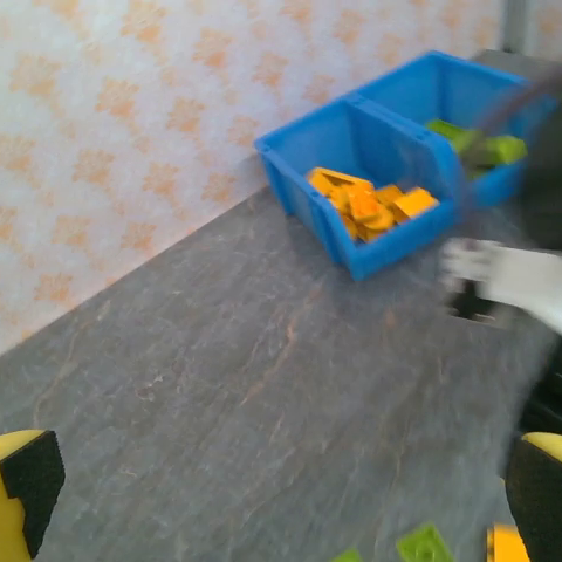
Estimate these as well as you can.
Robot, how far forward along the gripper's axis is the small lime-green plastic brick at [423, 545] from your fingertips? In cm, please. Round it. 15 cm
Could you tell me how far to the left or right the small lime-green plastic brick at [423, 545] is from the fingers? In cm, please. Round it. 10 cm right
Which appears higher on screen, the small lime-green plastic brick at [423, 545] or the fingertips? the fingertips
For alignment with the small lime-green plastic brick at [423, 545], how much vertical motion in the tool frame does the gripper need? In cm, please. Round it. 25 cm down
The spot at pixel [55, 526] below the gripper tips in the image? yes
